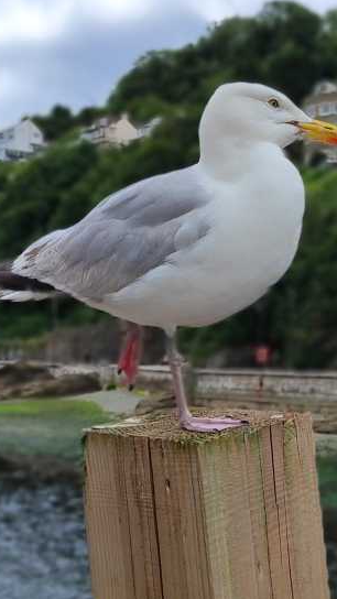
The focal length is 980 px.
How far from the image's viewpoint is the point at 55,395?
8020 mm

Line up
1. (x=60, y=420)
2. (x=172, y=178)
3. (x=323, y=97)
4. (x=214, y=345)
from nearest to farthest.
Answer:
(x=172, y=178)
(x=323, y=97)
(x=60, y=420)
(x=214, y=345)

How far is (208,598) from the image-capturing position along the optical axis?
4.62ft

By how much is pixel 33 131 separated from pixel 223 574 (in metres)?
1.67

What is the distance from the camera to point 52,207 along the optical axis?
34.9ft

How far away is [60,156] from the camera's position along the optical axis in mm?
7819

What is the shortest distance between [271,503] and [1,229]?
8.78m

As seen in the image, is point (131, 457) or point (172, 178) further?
point (172, 178)

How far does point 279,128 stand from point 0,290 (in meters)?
0.68

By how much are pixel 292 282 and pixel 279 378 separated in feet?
31.7

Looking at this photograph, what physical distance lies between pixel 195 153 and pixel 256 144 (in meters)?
4.35

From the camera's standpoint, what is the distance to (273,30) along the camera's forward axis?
16.9m

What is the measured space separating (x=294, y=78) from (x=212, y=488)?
58.9 ft

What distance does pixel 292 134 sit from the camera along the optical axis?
1.82 metres

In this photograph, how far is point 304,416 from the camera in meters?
1.62

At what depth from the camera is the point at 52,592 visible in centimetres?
1441

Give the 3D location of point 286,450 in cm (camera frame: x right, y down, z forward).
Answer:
(19, 24, 152)

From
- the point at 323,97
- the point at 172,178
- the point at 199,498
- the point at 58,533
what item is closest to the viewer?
the point at 199,498

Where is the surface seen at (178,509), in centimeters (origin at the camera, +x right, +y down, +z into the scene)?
(2, 31, 143)

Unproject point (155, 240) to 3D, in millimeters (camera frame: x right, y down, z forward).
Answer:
(-23, -108, 1793)

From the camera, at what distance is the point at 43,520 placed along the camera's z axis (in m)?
18.4

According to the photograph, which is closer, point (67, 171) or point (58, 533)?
point (67, 171)
